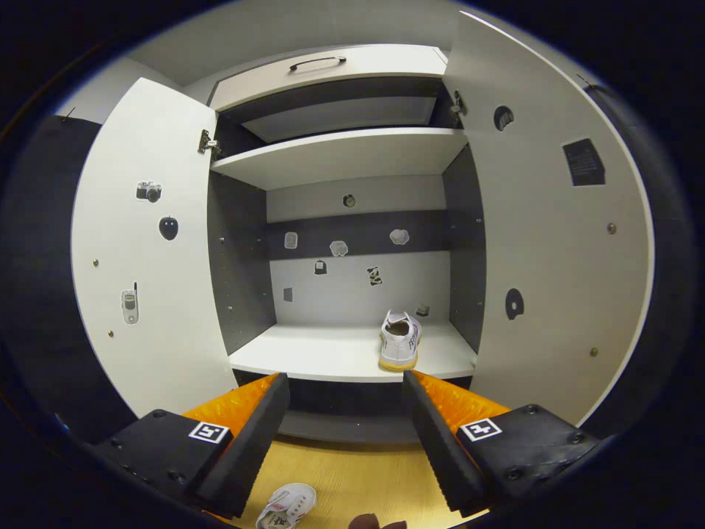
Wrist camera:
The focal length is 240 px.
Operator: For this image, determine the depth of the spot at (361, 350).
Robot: 45 cm from the camera.
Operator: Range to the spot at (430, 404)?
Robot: That's 9 cm.
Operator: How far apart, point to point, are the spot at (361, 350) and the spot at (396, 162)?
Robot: Roughly 46 cm in a straight line.
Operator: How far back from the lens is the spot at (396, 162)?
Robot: 47 cm.
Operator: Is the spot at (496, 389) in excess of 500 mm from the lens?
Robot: no
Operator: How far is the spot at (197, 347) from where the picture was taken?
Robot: Roughly 31 cm.
